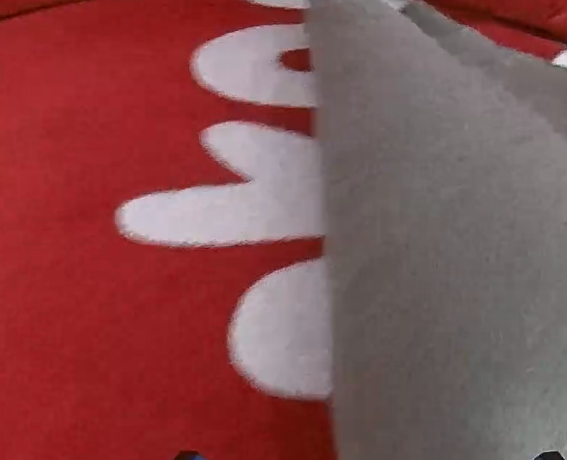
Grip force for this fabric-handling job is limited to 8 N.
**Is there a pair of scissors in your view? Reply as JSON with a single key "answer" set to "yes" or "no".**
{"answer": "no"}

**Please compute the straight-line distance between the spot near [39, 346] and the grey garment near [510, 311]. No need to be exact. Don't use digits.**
Eighteen centimetres.

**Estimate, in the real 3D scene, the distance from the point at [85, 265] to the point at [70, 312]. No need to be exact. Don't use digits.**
Two centimetres.

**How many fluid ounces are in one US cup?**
8 fluid ounces

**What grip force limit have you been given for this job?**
8 N

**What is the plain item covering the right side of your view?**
It looks like a piece of grey fabric, possibly a folded garment.

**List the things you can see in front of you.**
Red fabric with white shapes, grey fabric, dark tips at the bottom edge

